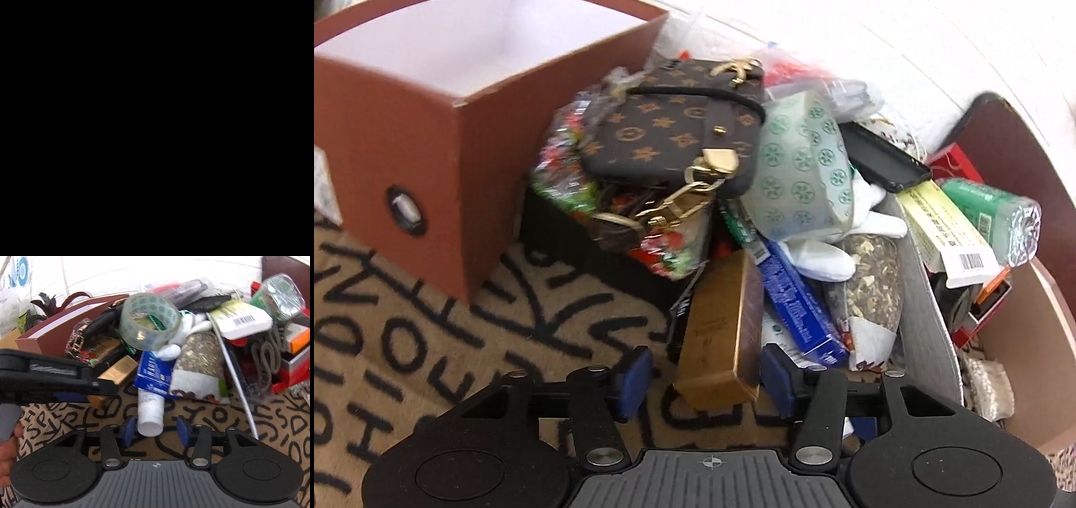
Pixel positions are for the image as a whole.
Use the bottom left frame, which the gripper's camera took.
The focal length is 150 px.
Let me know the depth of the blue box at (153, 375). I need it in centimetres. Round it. 20 cm
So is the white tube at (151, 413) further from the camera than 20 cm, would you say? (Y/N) N
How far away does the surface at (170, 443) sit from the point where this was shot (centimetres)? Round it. 15 cm
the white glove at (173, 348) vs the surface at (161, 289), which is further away The surface at (161, 289)
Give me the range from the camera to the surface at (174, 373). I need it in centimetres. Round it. 19 cm
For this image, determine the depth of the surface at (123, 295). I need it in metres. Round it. 0.37 m
